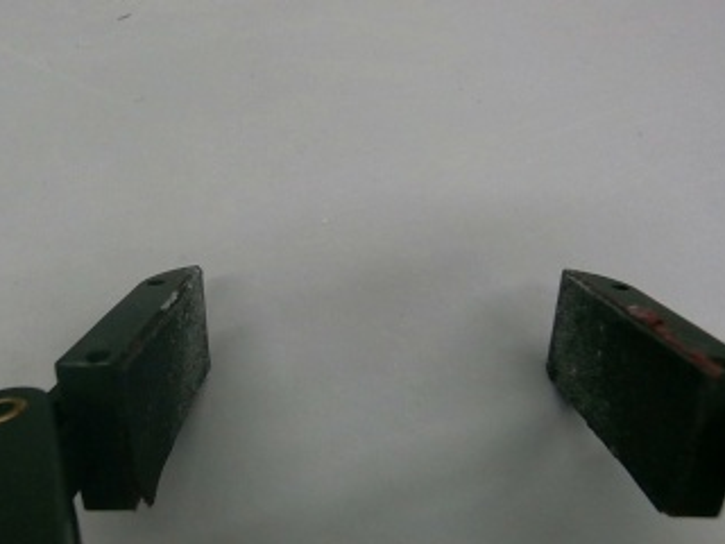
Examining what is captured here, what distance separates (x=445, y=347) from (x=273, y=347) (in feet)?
0.128

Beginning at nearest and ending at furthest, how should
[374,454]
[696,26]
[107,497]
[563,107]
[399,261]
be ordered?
[107,497], [374,454], [399,261], [563,107], [696,26]

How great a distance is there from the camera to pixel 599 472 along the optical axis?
0.337 ft

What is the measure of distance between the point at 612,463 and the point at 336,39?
0.141m

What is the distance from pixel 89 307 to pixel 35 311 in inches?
0.51

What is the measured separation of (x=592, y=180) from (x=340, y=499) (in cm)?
10.4

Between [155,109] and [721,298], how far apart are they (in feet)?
0.519

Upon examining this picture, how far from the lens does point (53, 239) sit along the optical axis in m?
0.121

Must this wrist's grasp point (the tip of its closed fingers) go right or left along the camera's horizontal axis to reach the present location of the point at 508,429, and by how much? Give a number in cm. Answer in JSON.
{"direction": "right", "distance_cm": 2.8}

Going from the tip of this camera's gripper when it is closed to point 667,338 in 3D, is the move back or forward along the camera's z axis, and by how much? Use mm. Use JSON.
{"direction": "back", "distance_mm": 44}

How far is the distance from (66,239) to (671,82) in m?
0.182

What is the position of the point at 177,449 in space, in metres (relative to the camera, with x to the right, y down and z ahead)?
(-0.039, 0.037, 0.100)

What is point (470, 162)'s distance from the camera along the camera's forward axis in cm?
13.8

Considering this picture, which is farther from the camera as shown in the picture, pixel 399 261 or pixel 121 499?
pixel 399 261

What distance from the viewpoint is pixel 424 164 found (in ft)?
0.449

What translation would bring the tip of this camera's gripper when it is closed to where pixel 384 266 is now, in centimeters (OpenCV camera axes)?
(0.3, -0.9, 0.8)

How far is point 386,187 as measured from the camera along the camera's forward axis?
133 millimetres

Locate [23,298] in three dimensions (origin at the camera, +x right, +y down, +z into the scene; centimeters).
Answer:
(-8.2, 0.6, 11.3)

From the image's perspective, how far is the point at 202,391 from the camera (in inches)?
4.19

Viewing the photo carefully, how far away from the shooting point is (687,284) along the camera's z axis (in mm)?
123

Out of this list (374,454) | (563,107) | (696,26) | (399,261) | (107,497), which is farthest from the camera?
(696,26)

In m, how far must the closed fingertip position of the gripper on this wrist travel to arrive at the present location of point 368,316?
0.003

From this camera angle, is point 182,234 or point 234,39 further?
point 234,39

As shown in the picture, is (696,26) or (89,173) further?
(696,26)

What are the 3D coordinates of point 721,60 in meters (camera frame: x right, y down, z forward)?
(0.114, -0.067, 0.163)

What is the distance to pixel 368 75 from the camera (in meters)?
0.153

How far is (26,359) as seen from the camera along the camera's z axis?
10.7 centimetres
